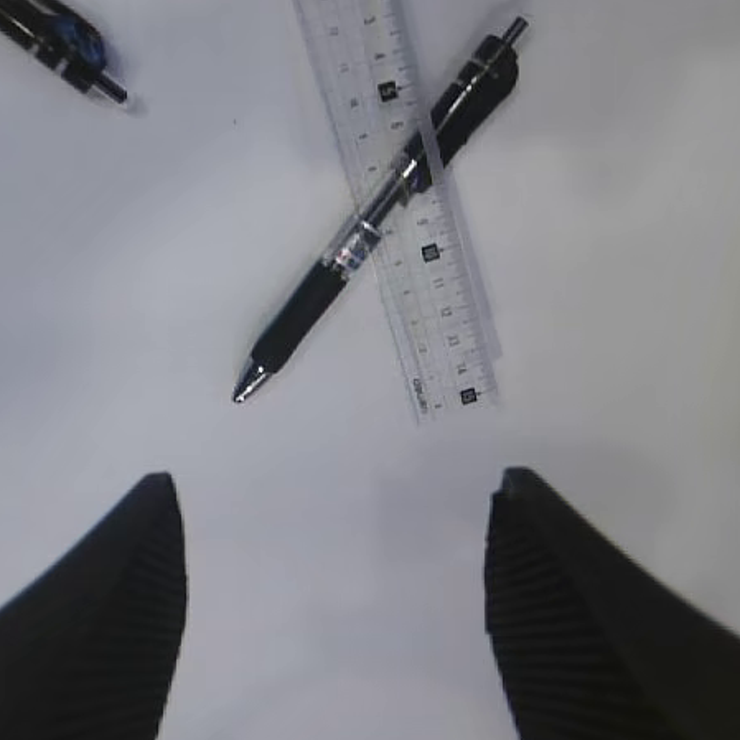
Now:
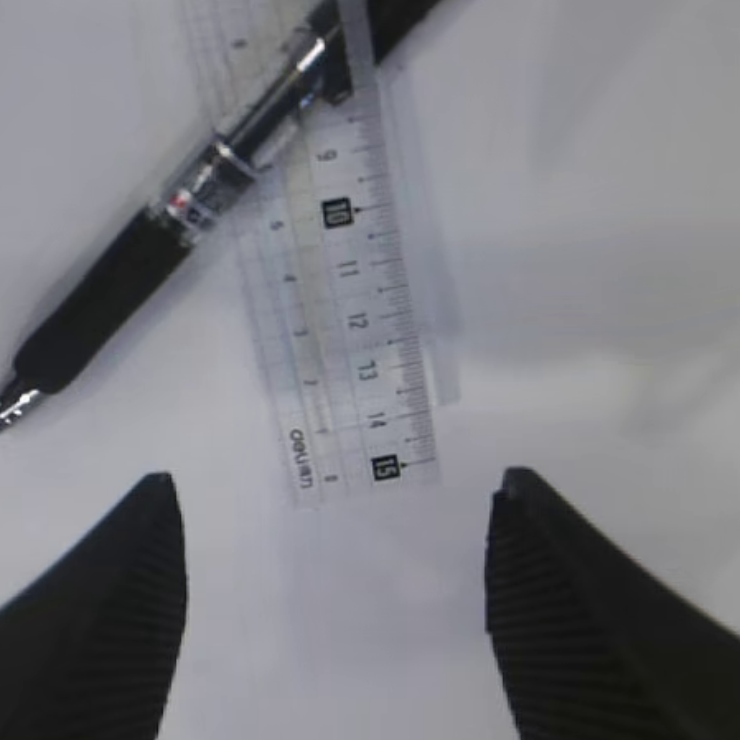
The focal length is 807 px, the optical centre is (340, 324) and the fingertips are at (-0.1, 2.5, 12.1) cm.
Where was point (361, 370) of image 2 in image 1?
[450, 339]
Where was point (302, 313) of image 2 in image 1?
[414, 311]
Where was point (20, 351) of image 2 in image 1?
[254, 347]
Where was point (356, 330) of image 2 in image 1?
[445, 317]
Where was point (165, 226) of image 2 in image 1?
[335, 269]
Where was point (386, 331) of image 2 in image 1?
[462, 316]
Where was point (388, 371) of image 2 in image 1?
[465, 339]
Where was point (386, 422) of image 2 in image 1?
[467, 369]
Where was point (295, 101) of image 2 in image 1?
[402, 193]
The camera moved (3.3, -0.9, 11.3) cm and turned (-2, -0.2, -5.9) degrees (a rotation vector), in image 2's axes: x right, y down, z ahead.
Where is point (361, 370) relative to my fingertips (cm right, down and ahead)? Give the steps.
Match in image 1: (450, 339)
Lens distortion: small
Corrected for the turn = (450, 339) rotated by (2, 0.2, 5.9) degrees = (452, 322)
Disparity in x = 452 - 361 = 91 px
Pixels from centre = 452 - 340 = 112 px
Depth = (focal length * move right - pixels from centre * move ahead) / disparity = (807 * 3.3 - 112 * 11.3) / 91 = (2663.1 - 1265.6) / 91 = 1397.5 / 91 = 15.4 cm
Right of the camera = (x - centre x) * depth / focal length = (361 - 340) * 15.4 / 807 = 0.4 cm
Down from the camera = (y - centre y) * depth / focal length = (370 - 324) * 15.4 / 807 = 0.9 cm
Offset = (right, down, depth) - fingertips = (0.4, 0.9, 15.4) - (-0.1, 2.5, 12.1) = (0.5, -1.6, 3.3) cm
Between the fingers? no
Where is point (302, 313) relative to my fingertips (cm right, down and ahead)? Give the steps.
Match in image 1: (414, 311)
Lens distortion: small
Corrected for the turn = (414, 311) rotated by (2, 0.2, 5.9) degrees = (419, 291)
Disparity in x = 419 - 302 = 117 px
Pixels from centre = 419 - 340 = 79 px
Depth = (focal length * move right - pixels from centre * move ahead) / disparity = (807 * 3.3 - 79 * 11.3) / 117 = (2663.1 - 892.7) / 117 = 1770.4 / 117 = 15.1 cm
Right of the camera = (x - centre x) * depth / focal length = (302 - 340) * 15.1 / 807 = -0.7 cm
Down from the camera = (y - centre y) * depth / focal length = (313 - 324) * 15.1 / 807 = -0.2 cm
Offset = (right, down, depth) - fingertips = (-0.7, -0.2, 15.1) - (-0.1, 2.5, 12.1) = (-0.6, -2.7, 3.0) cm
Between the fingers? no
